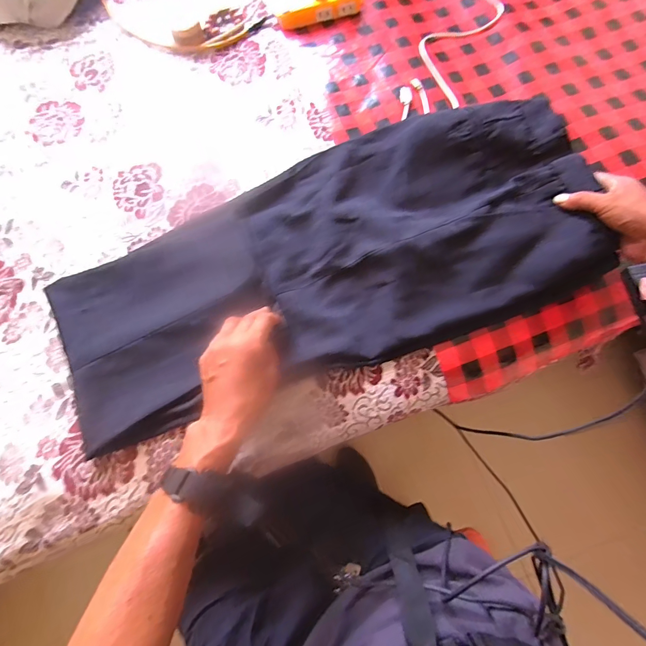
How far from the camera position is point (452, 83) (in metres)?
0.60

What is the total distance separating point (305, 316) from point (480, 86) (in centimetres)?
47.1

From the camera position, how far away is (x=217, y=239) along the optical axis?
514mm

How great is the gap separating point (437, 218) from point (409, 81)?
27.0 centimetres

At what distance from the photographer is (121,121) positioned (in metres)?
0.61

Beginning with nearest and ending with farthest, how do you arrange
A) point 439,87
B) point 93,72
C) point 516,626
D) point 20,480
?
point 516,626
point 20,480
point 439,87
point 93,72

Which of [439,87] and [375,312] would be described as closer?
[375,312]

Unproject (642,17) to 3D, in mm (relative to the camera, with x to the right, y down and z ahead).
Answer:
(553, -530, 646)

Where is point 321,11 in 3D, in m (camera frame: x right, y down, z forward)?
(-0.003, -0.536, 0.641)

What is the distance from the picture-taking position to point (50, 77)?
653mm

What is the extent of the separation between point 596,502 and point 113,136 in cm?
147.7

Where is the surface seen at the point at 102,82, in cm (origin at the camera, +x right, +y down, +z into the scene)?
(-38.1, -41.6, 64.3)

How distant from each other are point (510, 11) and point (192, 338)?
0.76m

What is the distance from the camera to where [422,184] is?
1.703 feet

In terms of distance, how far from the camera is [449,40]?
2.098 ft

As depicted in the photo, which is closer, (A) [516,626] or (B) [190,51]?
(A) [516,626]

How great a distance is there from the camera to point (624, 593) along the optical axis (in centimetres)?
104.8

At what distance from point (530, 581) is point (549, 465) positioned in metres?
0.33

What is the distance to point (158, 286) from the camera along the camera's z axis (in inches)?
19.72

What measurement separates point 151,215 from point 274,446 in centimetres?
38.6

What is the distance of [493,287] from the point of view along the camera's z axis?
462mm

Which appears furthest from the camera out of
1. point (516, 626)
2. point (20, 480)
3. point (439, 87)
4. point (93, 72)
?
point (93, 72)
